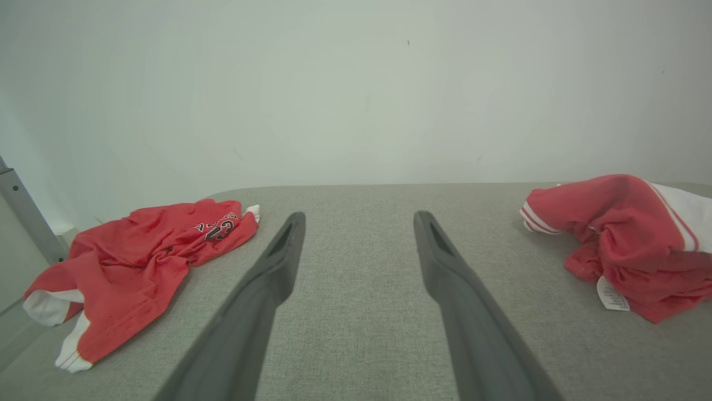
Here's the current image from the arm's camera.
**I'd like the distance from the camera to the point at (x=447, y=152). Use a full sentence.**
The distance between the lens and the point at (x=447, y=152) is 64.2 centimetres.

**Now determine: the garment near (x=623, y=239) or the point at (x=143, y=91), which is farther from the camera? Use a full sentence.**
Of the garment near (x=623, y=239) and the point at (x=143, y=91), the one with the larger depth is the point at (x=143, y=91).

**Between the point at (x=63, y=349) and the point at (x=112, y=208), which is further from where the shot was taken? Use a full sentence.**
Between the point at (x=112, y=208) and the point at (x=63, y=349), the greater distance from the camera belongs to the point at (x=112, y=208).

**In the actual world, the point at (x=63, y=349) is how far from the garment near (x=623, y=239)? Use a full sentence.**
The direct distance between the point at (x=63, y=349) and the garment near (x=623, y=239) works out to 48.6 centimetres.

